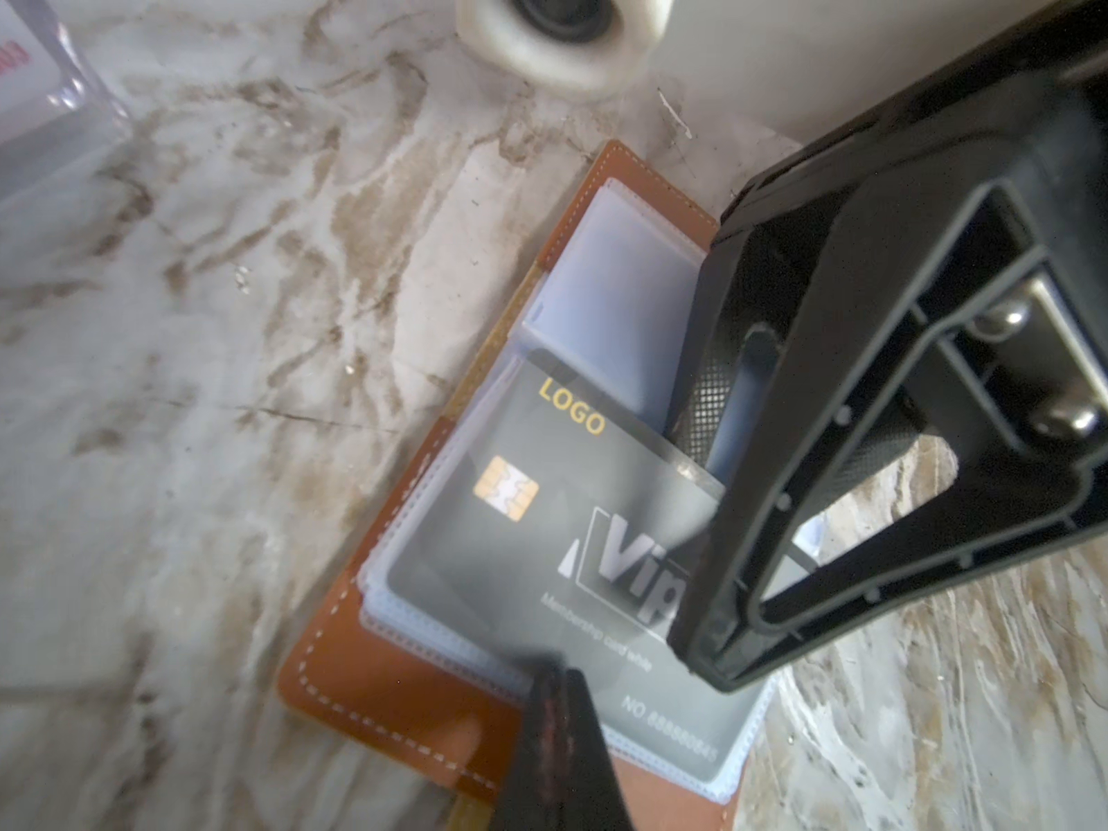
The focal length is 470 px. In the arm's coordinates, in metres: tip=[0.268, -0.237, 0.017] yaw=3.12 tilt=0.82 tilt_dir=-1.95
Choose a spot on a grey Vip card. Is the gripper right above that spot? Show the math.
Grey Vip card: pixel (536, 561)
Where the gripper would land: (538, 698)
Error right in the image ≈ -0.006 m
Error up in the image ≈ 0.026 m
Image right, in the arm's axes = (cos(yaw), sin(yaw)) = (cos(3.12), sin(3.12)) = (-1.000, 0.022)
Image up, in the arm's axes = (-sin(yaw), cos(yaw)) = (-0.022, -1.000)
Move = error right * image right + error up * image up = -0.006 * (-1.000, 0.022) + 0.026 * (-0.022, -1.000) = (0.005, -0.026) m
Target = tip + move = (0.268, -0.237) + (0.005, -0.026) = (0.273, -0.263) m
Length of the move = sqrt(0.005^2 + (-0.026)^2) = 0.026 m
Lined up (within 0.02 m)? 0.026 >= 0.02, so no
